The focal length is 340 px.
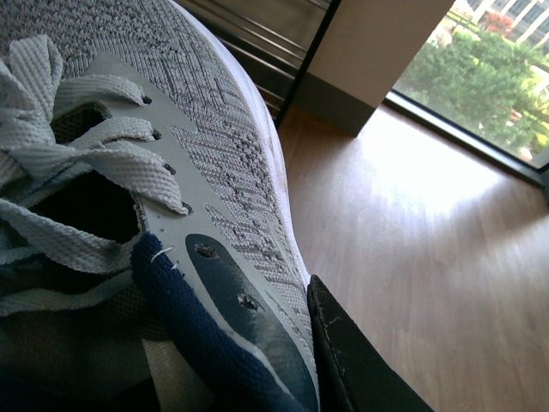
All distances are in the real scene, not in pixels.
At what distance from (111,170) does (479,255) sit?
1100mm

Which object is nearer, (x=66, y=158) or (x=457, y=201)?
(x=66, y=158)

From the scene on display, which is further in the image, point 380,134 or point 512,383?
point 380,134

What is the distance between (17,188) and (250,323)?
58mm

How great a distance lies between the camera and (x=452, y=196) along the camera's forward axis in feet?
3.656

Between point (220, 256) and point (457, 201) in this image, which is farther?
point (457, 201)

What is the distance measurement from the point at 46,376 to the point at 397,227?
89.2cm

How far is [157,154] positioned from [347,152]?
38.44 inches

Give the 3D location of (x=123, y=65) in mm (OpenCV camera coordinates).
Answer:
(-47, -45, 105)

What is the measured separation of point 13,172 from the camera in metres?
0.072

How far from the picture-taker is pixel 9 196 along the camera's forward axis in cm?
7.3

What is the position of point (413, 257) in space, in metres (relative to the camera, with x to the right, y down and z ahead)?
(0.343, 0.119, 0.845)

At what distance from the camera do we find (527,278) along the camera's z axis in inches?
39.53

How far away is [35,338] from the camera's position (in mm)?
80

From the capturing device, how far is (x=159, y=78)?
0.349 ft

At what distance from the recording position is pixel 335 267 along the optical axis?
2.403 feet

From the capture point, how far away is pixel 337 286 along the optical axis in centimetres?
70.5

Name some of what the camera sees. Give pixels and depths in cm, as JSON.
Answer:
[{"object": "grey knit sneaker", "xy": [196, 146], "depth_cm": 9.4}]
